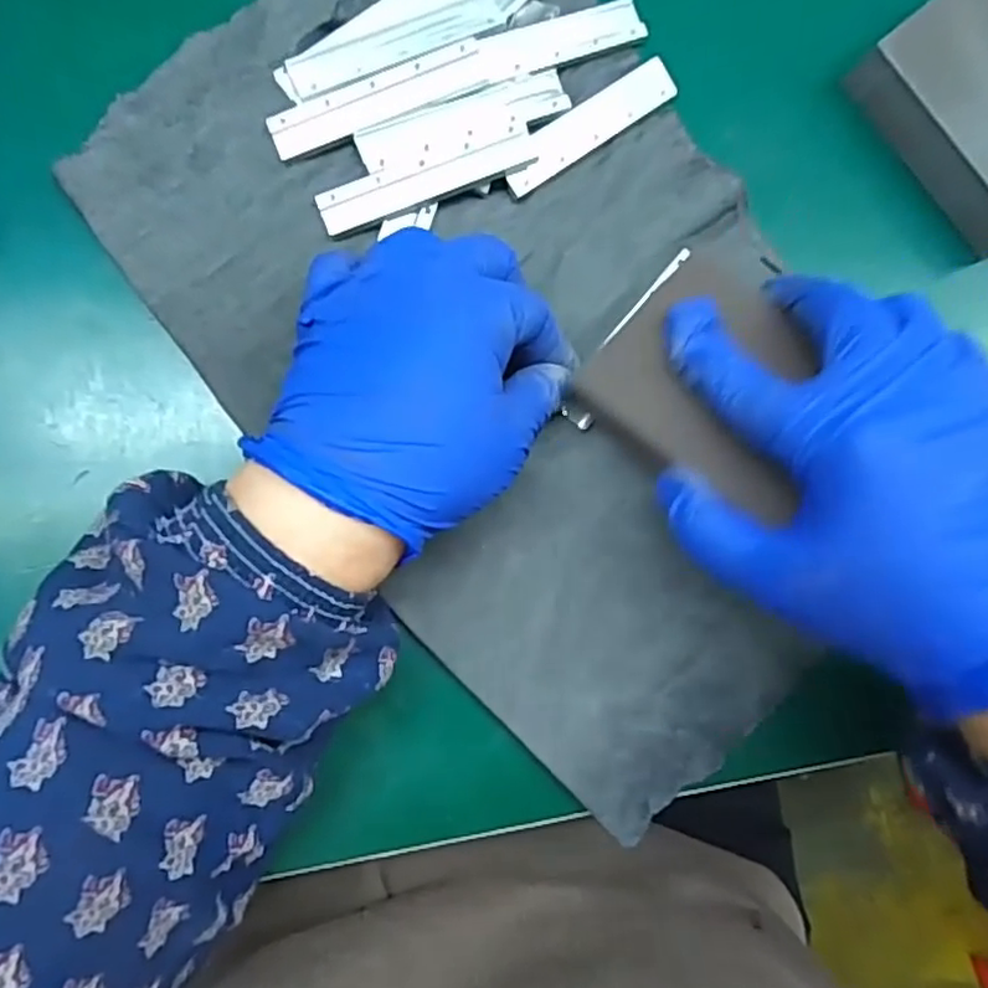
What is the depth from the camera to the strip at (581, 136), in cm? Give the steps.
Opposite edges: (505, 180), (669, 74)
Actual size across the view ~ 7.6 cm
Apparent size = sqrt((669 - 505)**2 + (180 - 74)**2) = 195 px
Focal length ~ 750 px
Depth = focal length * actual size / apparent size = 750 * 7.6 / 195 = 29.2 cm
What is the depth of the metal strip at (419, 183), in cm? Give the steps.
Opposite edges: (324, 225), (537, 147)
Actual size across the view ~ 8.4 cm
Apparent size = sqrt((537 - 324)**2 + (225 - 147)**2) = 227 px
Depth = focal length * actual size / apparent size = 750 * 8.4 / 227 = 27.8 cm
